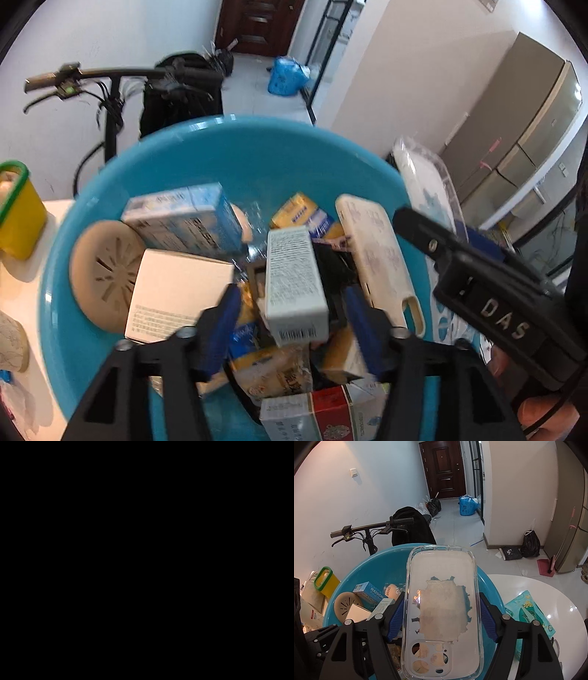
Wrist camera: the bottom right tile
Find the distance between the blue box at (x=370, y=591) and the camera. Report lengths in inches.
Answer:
Maybe 7.2 in.
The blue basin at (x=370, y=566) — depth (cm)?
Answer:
The depth is 24.0 cm.
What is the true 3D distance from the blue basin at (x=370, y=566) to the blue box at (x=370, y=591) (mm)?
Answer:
About 82 mm apart.
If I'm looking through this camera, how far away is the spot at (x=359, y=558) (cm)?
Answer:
Maybe 83.8 cm.
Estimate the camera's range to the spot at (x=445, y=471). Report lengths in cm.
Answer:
It's roughly 270.4 cm from the lens.
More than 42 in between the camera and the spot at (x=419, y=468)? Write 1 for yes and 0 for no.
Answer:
1
